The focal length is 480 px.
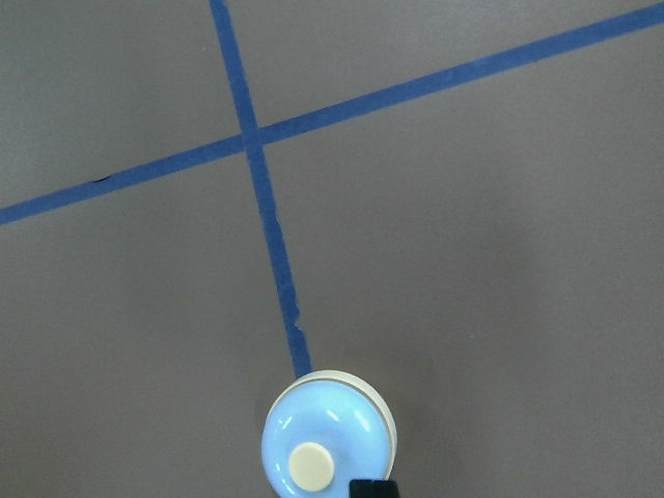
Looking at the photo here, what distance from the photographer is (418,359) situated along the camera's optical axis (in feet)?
0.794

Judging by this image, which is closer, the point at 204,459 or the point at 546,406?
the point at 546,406

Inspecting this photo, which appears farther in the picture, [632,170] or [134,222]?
[134,222]

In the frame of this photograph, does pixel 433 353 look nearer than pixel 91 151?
Yes

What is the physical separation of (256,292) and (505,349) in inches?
5.17

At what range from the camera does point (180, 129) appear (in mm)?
274

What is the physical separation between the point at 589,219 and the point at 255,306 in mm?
175

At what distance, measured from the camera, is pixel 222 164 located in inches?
10.57

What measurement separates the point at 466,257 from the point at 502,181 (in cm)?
4.3

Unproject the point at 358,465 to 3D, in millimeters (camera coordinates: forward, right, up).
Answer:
(204, 11, -93)

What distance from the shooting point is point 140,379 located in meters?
0.269

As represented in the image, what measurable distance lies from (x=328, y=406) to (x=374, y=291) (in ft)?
0.210

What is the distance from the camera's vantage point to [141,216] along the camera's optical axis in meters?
0.276

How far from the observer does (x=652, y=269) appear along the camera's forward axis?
0.739 feet

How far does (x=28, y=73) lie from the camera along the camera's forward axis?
29.6 cm

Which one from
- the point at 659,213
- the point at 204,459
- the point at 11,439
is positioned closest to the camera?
the point at 659,213

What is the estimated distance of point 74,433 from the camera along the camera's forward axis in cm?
27.5

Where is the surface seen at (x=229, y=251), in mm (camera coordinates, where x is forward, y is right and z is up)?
(265, -57, -2)

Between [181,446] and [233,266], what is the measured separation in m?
0.103

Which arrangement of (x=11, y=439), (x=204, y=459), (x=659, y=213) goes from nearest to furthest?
(x=659, y=213)
(x=204, y=459)
(x=11, y=439)

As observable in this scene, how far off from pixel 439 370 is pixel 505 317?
0.042 meters

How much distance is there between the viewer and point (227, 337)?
0.261 m

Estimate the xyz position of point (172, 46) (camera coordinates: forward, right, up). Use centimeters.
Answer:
(27.8, -9.3, 11.7)
